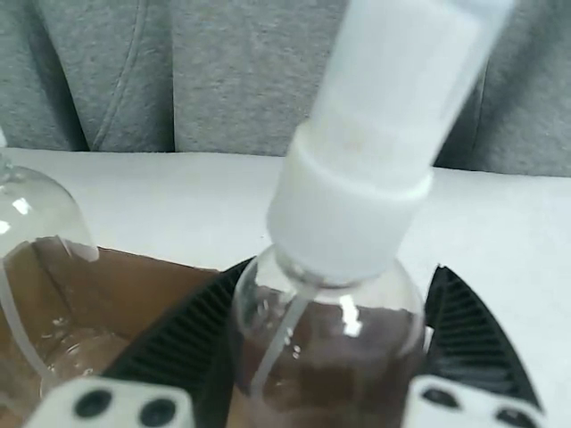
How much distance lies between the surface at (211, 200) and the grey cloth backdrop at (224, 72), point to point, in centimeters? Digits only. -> 9.8
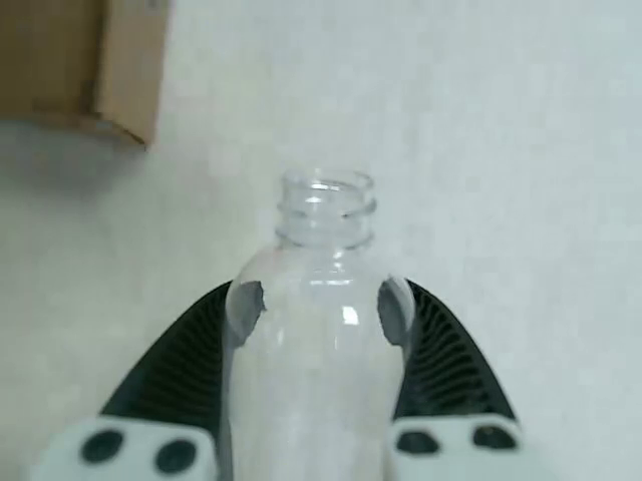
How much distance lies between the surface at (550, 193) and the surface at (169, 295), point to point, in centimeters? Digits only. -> 18.0
